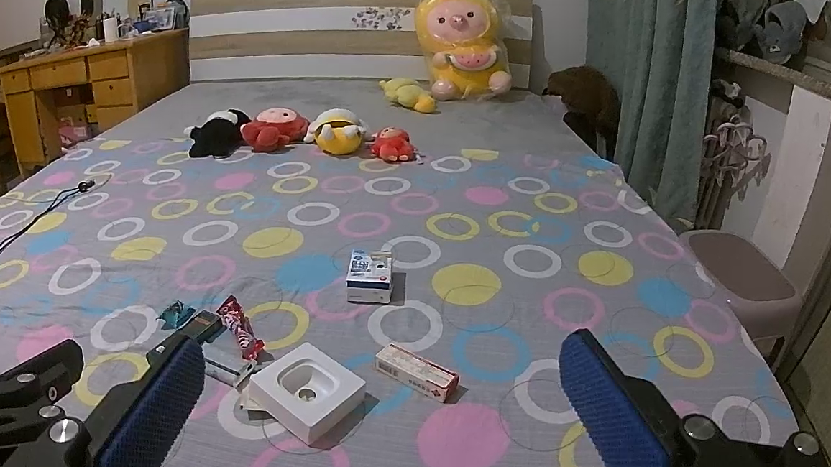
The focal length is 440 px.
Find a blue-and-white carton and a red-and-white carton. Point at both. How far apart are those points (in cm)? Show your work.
Blue-and-white carton: pixel (369, 276), depth ≈ 63.9 cm
Red-and-white carton: pixel (416, 370), depth ≈ 49.3 cm
Offset across the image ≈ 10.9 cm
Depth offset = 63.9 - 49.3 = 14.6 cm
Total distance = sqrt(offset across the image^2 + depth offset^2) = sqrt(10.9^2 + 14.6^2) = 18.2 cm
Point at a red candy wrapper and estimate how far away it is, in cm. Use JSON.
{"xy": [240, 334], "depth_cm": 53.9}
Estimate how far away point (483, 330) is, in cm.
59.0
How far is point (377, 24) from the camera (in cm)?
199.3
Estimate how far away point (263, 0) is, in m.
1.986
